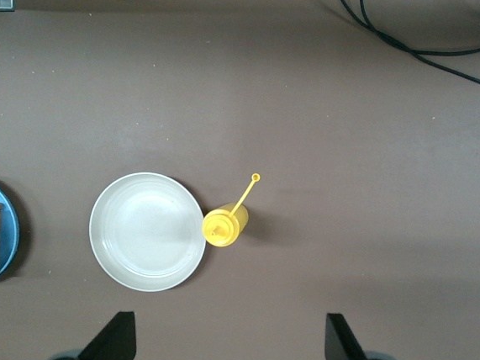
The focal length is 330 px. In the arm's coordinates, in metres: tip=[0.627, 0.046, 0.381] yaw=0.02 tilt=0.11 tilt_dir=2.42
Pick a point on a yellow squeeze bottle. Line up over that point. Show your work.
Yellow squeeze bottle: pixel (224, 222)
Spot straight below the gripper: (264, 228)
Error right in the image ≈ -0.043 m
Error up in the image ≈ 0.026 m
Image right, in the arm's axes = (cos(yaw), sin(yaw)) = (cos(0.02), sin(0.02)) = (1.000, 0.020)
Image up, in the arm's axes = (-sin(yaw), cos(yaw)) = (-0.020, 1.000)
Move = error right * image right + error up * image up = -0.043 * (1.000, 0.020) + 0.026 * (-0.020, 1.000) = (-0.044, 0.025) m
Target = tip + move = (0.627, 0.046) + (-0.044, 0.025) = (0.583, 0.071) m
Distance to move = sqrt((-0.044)^2 + 0.025^2) = 0.051 m
Lined up before the move (within 0.02 m)? 0.051 >= 0.02, so no
